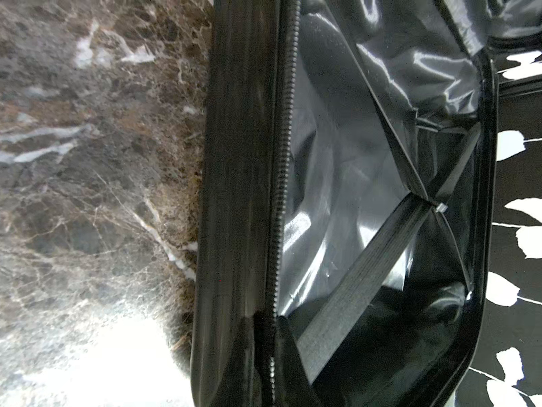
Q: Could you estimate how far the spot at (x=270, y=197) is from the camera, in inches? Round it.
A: approx. 3 in
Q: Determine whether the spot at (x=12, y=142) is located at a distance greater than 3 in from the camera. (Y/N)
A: Y
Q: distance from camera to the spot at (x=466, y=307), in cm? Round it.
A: approx. 31 cm
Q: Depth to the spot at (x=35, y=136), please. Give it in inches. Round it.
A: approx. 4 in
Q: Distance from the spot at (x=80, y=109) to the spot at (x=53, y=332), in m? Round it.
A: approx. 0.11 m
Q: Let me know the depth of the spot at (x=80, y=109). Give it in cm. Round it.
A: approx. 12 cm
